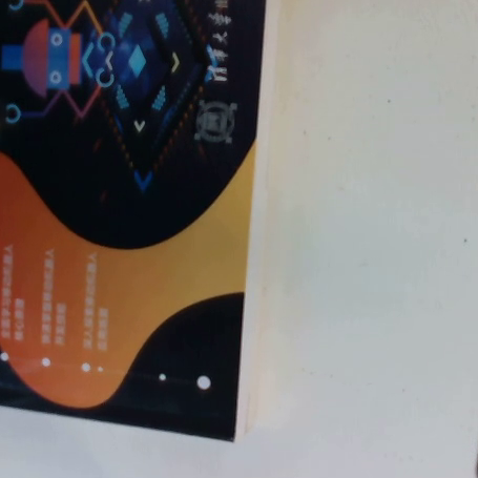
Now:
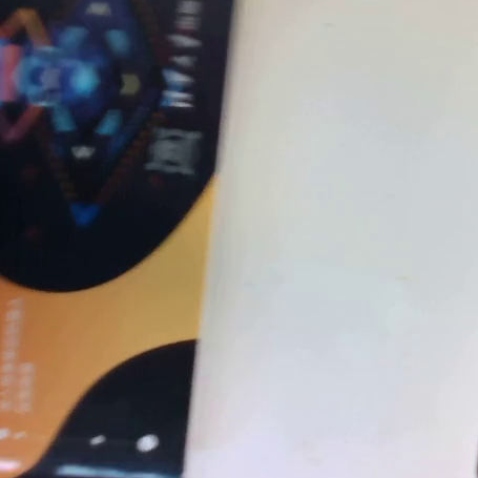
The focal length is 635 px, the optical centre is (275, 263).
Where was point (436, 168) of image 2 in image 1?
out of view
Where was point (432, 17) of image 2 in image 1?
out of view
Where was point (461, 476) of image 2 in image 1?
out of view
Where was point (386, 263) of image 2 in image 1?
out of view
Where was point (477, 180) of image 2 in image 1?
out of view
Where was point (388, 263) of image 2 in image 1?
out of view
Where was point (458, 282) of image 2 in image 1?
out of view
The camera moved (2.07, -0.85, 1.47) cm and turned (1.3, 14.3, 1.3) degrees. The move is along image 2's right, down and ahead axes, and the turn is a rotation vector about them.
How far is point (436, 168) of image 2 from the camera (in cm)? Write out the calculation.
Match in image 1: out of view, so can't triangulate
Depth by eye ≈ 23.7 cm
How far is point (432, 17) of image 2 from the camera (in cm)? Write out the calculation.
Match in image 1: out of view, so can't triangulate
Depth by eye ≈ 23.5 cm
